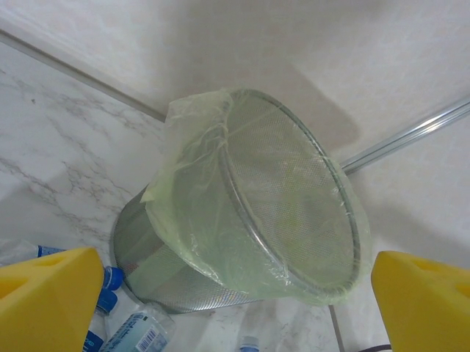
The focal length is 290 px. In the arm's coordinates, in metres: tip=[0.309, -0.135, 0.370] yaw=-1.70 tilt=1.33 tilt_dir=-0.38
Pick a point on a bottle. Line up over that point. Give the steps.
Bottle: pixel (147, 331)
Where the gripper would land: below the picture
Gap right in the picture ≈ 0.138 m
Gap up in the picture ≈ 0.043 m
Picture right, in the arm's axes = (cos(yaw), sin(yaw)) = (cos(-1.70), sin(-1.70)) = (-0.129, -0.992)
Picture up, in the arm's axes = (-sin(yaw), cos(yaw)) = (0.992, -0.129)
Move = gap right × picture right + gap up × picture up = 0.138 × (-0.129, -0.992) + 0.043 × (0.992, -0.129) = (0.025, -0.142) m
Goal = tip + move = (0.309, -0.135) + (0.025, -0.142) = (0.334, -0.277) m
Distance to move = √(0.025² + (-0.142)²) = 0.144 m
Lined up already (within 0.02 m)? 0.144 ≥ 0.02, so no
